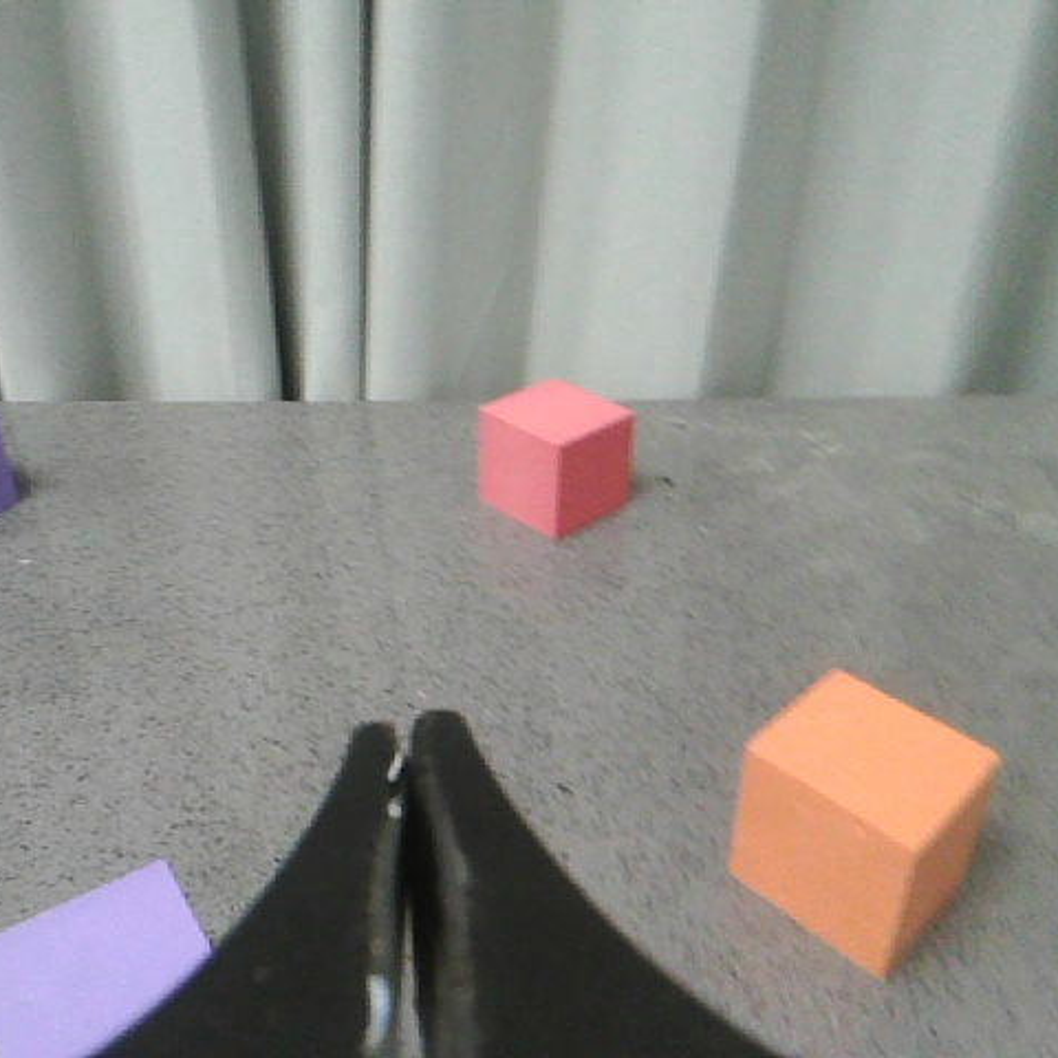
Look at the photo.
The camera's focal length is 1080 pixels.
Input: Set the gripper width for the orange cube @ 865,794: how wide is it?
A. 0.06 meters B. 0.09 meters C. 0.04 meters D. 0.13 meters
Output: B. 0.09 meters
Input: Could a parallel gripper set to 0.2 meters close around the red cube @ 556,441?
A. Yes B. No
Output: A. Yes
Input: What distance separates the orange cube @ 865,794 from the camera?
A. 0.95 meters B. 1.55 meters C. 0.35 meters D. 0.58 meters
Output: C. 0.35 meters
